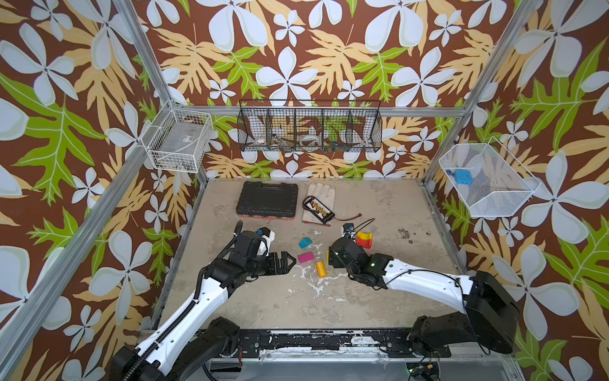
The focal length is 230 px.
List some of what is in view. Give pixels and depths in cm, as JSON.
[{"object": "orange cylinder wood block", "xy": [322, 271], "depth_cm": 90.2}, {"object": "teal wood block", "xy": [303, 243], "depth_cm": 97.7}, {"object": "black plastic tool case", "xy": [256, 199], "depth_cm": 109.4}, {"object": "red black cable with plug", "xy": [360, 214], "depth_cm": 108.3}, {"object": "magenta wood block", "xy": [303, 258], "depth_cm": 95.8}, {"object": "white work glove", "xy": [325, 194], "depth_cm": 115.1}]
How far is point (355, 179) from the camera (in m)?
1.282
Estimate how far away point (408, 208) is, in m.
1.116
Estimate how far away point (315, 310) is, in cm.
82.7
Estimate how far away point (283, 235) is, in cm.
102.7
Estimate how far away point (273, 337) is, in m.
0.772
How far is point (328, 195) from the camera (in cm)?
115.1
